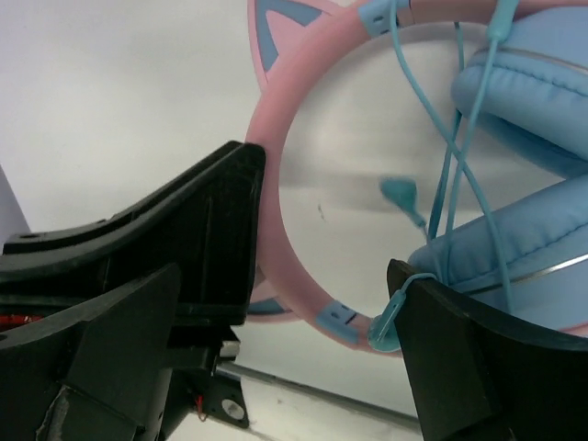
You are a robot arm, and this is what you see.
Is the spot at 94,321 more than 4 centimetres from where the picture was taken? (Y/N) Y.
Depth of the spot at 48,132 from the viewer? Round it. Say it as you would aloud. Thirty-seven centimetres.
How far from the spot at 94,321 is the spot at 403,18? Round it. Say it as you would aloud. Seventeen centimetres.
As seen in the photo, which lies farther from the camera: the spot at 312,202 or the spot at 119,100? The spot at 119,100.
Now find how far the spot at 119,100 is from the spot at 312,202. Round it. Say it as you would aloud. Nineteen centimetres.
Where along the depth axis is the spot at 403,18, counting from the camera? Round it. Say it as you would aloud. Sixteen centimetres.
